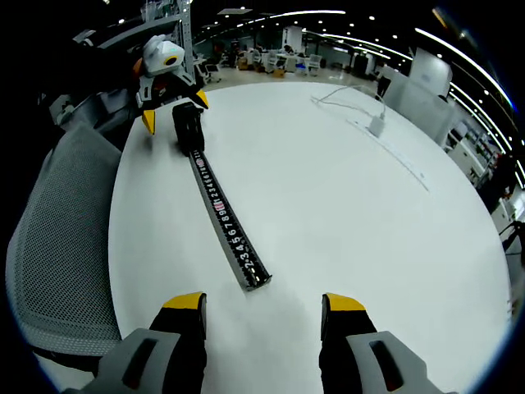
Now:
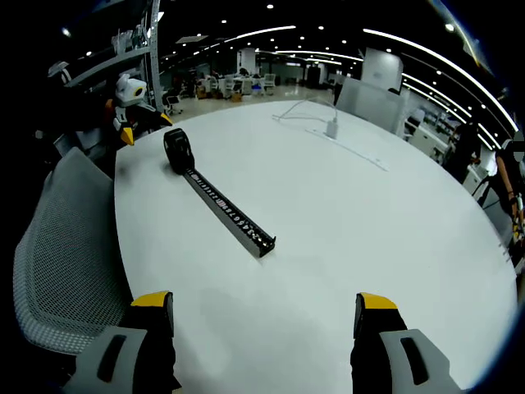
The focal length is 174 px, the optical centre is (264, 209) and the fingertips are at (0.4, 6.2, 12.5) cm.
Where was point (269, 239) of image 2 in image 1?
[264, 274]
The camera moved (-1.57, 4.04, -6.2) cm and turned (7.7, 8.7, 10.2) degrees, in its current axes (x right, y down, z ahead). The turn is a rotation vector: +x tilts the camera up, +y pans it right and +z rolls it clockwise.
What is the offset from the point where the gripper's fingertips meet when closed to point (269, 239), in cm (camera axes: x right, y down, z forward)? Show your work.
Match in image 1: (264, 274)
Lens distortion: small
With the camera's turn undone = (264, 274) rotated by (-7.7, -8.7, -10.2) degrees = (251, 304)
Parallax in y = 304 - 239 = 65 px
Pixels from centre = 304 - 209 = 95 px
Depth = (focal length · move down - pixels from centre · move ahead) / parallax = (174 · 4.04 - 95 · (-6.2)) / 65 = (702.96 - (-589)) / 65 = 1291.96 / 65 = 19.9 cm
Right of the camera = (x - centre x) · depth / focal length = (269 - 264) · 19.9 / 174 = 0.6 cm
Down from the camera = (y - centre y) · depth / focal length = (239 - 209) · 19.9 / 174 = 3.4 cm
From the fingertips = (right, down, depth) - fingertips = (0.6, 3.4, 19.9) - (0.4, 6.2, 12.5) = (0.2, -2.8, 7.4) cm
Between the fingers? no
